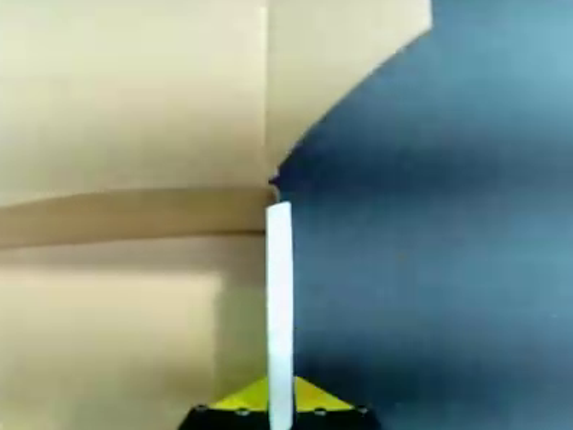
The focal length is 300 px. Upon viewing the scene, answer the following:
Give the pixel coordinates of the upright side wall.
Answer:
[279, 297]

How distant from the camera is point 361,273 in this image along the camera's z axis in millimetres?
111

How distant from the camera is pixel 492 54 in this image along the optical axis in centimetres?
14.0

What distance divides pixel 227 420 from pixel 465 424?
0.376 ft

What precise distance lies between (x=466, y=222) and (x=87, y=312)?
0.552 feet

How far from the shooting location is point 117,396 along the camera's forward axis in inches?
3.78

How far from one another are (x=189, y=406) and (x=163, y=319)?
37mm

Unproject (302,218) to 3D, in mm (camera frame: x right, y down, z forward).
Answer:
(6, 1, 114)

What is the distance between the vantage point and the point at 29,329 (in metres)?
0.099

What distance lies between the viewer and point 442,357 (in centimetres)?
10.5

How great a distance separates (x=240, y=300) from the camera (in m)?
0.107

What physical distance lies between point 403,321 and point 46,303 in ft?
0.515

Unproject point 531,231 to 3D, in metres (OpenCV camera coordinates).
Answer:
(0.125, 0.002, 0.117)

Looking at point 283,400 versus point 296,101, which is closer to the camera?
point 283,400

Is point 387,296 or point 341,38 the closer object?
point 387,296

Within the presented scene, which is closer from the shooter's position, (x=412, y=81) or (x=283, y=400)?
(x=283, y=400)

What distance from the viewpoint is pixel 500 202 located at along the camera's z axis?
0.119 m

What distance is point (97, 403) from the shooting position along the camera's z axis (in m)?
0.094
